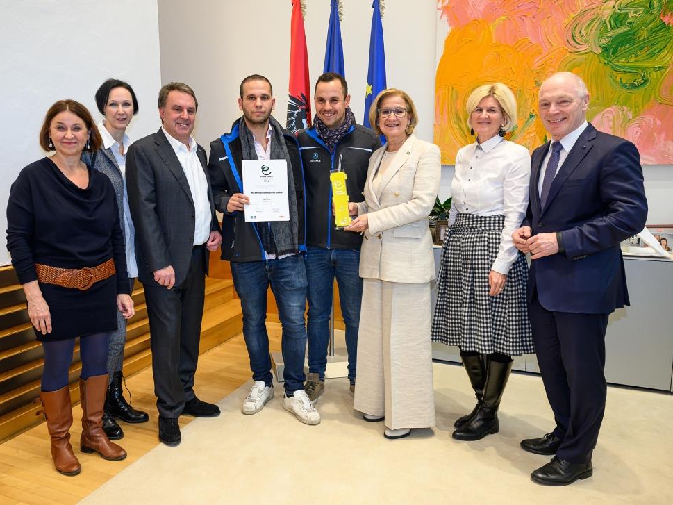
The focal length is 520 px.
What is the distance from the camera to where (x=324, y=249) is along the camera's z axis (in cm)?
285

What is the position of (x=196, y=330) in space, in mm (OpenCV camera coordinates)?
(-740, 414, 2710)

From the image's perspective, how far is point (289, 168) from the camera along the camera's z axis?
8.85ft

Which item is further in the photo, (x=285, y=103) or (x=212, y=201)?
(x=285, y=103)

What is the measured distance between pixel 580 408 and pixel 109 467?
6.77ft

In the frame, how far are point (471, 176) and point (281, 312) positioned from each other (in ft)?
4.11

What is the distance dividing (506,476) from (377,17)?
322cm

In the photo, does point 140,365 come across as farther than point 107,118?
Yes

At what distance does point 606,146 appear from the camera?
199 cm

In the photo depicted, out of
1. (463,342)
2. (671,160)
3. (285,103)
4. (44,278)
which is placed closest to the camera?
(44,278)

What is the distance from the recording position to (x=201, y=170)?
8.46ft

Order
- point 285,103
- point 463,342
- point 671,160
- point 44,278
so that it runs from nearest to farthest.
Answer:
point 44,278, point 463,342, point 671,160, point 285,103

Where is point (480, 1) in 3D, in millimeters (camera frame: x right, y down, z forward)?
(1040, -1815, 3750)

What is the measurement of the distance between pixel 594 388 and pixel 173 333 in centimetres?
189

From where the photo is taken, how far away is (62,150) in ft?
7.05

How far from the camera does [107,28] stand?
349cm

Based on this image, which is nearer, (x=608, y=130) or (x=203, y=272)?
(x=203, y=272)

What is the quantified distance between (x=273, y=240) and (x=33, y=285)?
43.5 inches

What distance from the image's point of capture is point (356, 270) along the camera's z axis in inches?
112

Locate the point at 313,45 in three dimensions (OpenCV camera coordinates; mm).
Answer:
(-197, -1777, 4427)

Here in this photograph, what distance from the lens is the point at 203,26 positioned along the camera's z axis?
483cm

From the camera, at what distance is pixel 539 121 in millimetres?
3719

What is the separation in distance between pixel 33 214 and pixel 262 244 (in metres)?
1.05
